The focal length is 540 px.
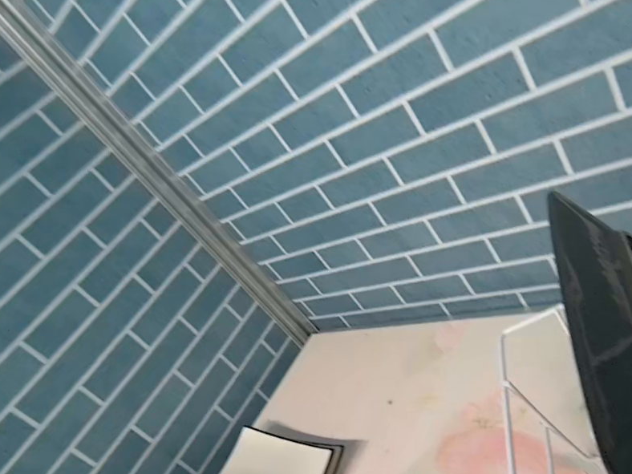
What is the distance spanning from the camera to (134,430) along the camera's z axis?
0.794 m

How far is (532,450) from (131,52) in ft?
2.074

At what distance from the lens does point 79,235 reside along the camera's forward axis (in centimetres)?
81.7

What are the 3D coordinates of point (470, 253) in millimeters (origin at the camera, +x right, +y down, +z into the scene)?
(186, 20, 633)

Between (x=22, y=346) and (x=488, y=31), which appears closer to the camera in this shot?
(x=488, y=31)

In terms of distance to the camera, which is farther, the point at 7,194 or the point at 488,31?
the point at 7,194

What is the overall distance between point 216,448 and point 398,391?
1.159ft

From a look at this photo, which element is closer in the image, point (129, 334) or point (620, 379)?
point (620, 379)

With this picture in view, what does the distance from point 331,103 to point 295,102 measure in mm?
50

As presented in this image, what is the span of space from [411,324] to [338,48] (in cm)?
35.3

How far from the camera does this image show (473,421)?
0.524 m

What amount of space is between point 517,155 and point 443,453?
0.942 ft

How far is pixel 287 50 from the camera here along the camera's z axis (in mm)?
605

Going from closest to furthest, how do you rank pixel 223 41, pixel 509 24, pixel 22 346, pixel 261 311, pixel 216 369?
pixel 509 24 < pixel 223 41 < pixel 22 346 < pixel 216 369 < pixel 261 311

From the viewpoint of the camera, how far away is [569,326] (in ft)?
0.737

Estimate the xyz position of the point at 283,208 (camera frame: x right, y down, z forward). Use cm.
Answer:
(-3.6, -3.0, 78.7)

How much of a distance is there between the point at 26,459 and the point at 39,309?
0.176m

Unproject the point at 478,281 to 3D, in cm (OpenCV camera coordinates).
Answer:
(20.4, 5.3, 65.3)

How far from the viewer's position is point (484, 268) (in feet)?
2.084

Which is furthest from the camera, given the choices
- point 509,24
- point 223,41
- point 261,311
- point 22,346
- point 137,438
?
point 261,311

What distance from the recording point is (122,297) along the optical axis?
0.829 meters

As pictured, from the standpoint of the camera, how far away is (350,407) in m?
0.695

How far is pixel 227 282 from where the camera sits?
36.50 inches
